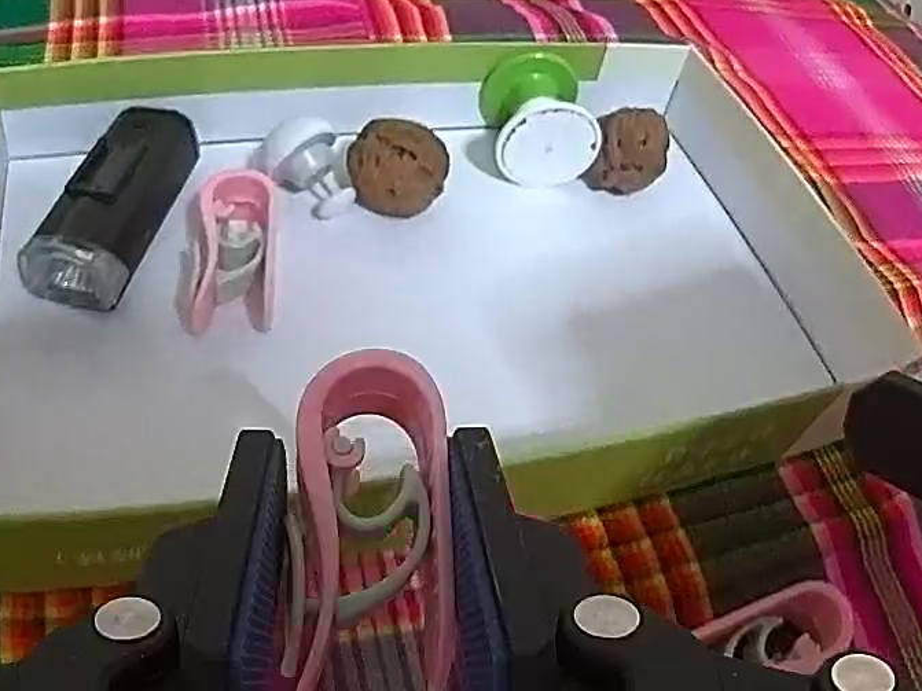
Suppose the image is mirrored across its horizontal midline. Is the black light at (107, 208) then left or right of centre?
left
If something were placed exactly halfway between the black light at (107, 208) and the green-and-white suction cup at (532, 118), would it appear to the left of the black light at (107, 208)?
no
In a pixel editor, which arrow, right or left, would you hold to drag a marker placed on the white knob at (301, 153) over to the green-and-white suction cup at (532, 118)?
right
